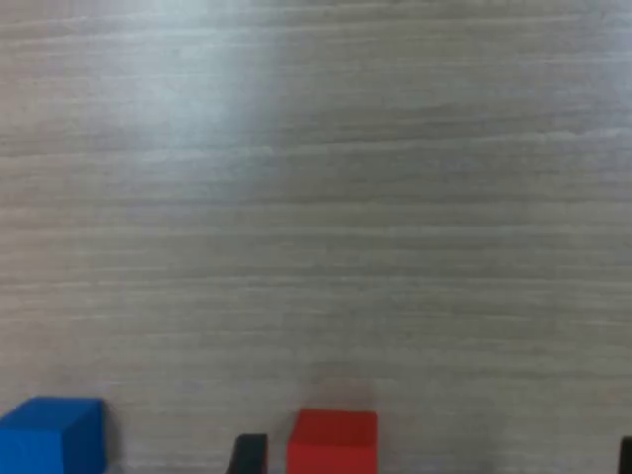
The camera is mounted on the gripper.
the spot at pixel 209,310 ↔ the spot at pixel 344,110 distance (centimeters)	7.8
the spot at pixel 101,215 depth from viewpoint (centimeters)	19.8
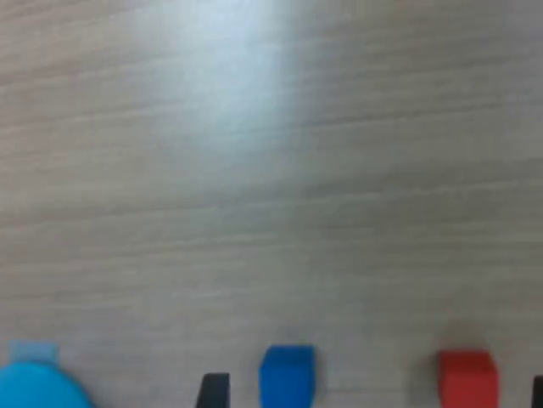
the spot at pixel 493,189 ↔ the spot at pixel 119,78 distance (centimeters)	20.7
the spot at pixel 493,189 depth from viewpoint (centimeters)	26.2
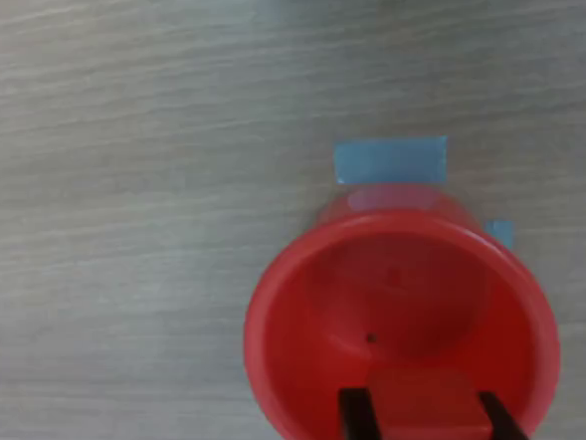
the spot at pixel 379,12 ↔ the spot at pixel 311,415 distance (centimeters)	14.8
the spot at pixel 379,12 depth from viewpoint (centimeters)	22.7
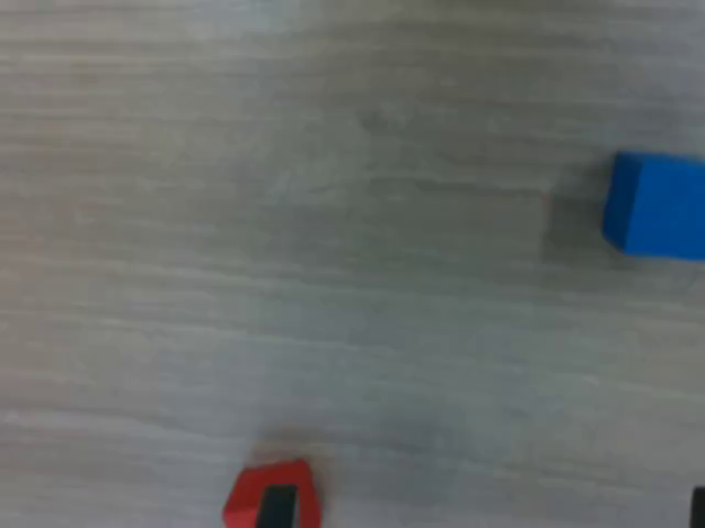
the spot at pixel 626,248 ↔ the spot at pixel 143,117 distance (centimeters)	15.1
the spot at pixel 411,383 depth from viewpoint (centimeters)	23.4
